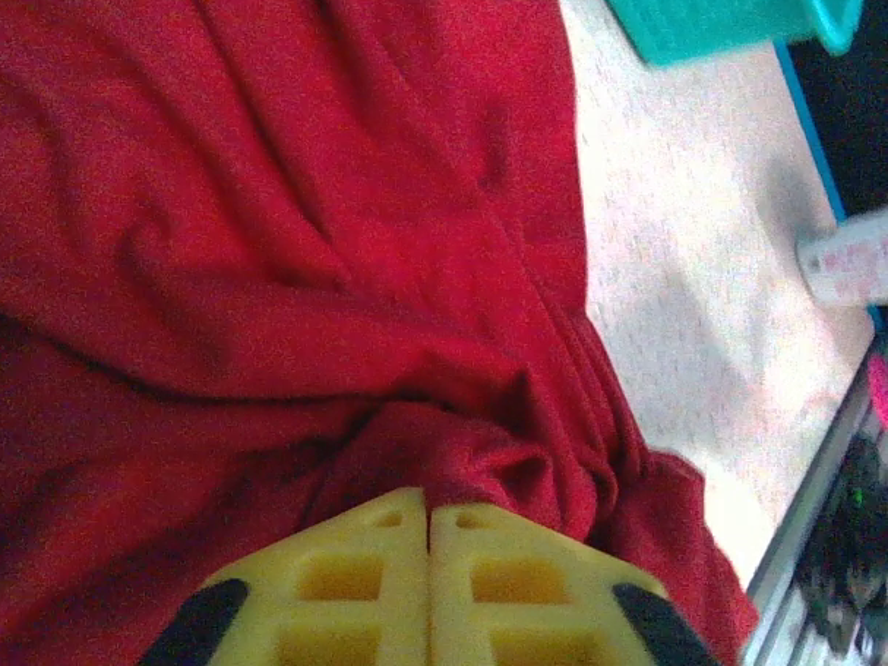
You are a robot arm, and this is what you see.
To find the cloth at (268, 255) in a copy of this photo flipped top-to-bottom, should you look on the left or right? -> left
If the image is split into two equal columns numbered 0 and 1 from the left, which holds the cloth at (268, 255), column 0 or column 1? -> column 0
